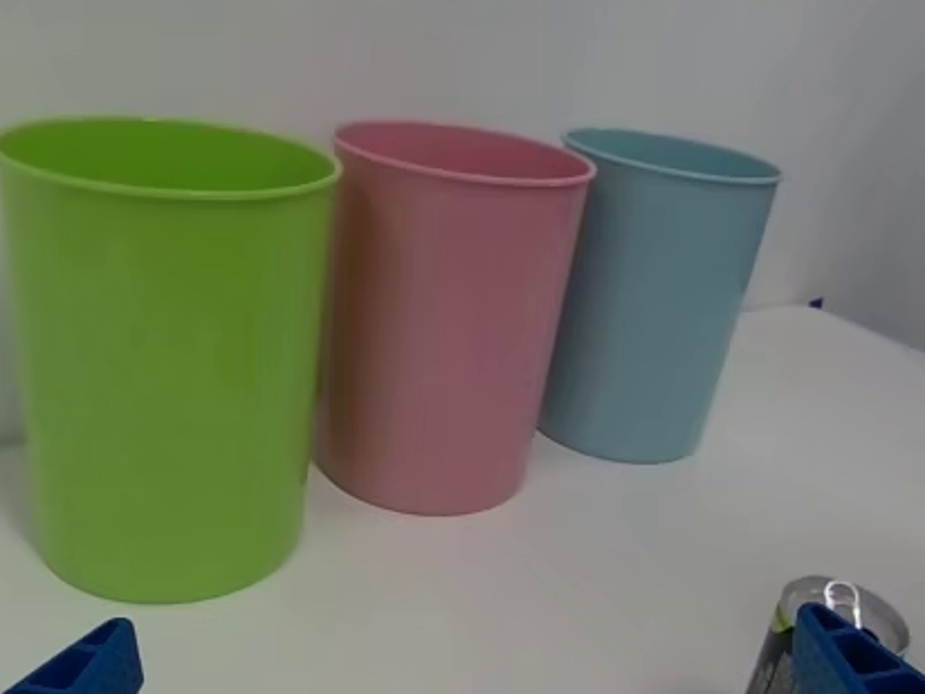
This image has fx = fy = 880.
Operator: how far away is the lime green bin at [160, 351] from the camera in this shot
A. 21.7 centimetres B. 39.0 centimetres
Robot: B. 39.0 centimetres
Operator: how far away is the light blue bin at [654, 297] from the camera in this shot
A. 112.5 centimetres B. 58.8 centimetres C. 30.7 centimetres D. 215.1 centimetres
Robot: B. 58.8 centimetres
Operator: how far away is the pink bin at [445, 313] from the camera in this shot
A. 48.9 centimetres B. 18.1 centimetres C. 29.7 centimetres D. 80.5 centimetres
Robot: A. 48.9 centimetres
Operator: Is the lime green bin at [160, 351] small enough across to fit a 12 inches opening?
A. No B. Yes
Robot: B. Yes
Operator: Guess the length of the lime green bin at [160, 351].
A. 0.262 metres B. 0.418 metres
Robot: A. 0.262 metres
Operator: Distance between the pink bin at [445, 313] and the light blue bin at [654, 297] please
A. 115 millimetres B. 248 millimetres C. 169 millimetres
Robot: C. 169 millimetres
